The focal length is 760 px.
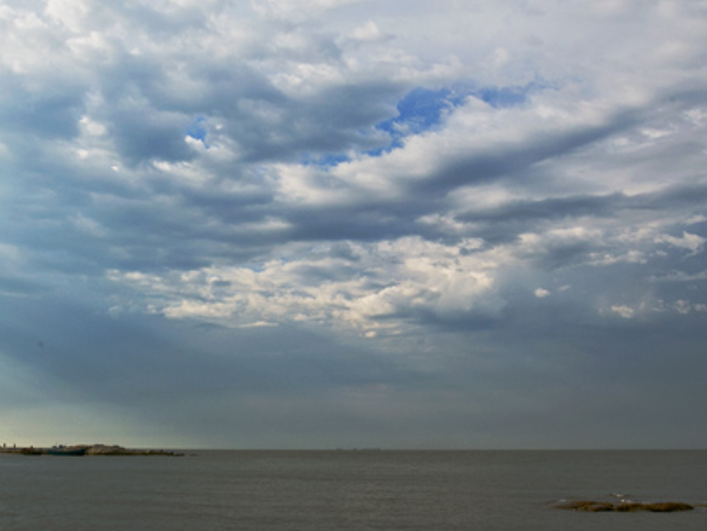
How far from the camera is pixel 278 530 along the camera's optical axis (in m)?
41.4

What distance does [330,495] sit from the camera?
72564 millimetres

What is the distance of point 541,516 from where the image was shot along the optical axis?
5209 centimetres

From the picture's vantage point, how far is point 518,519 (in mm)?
49643

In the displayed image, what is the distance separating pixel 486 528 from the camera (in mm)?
43802

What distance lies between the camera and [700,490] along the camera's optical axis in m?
83.0

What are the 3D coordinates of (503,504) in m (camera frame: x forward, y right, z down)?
(62.19, 11.28, 19.12)

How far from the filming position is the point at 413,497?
231 feet

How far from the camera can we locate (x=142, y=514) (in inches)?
1957

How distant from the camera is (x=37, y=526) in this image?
40.8m
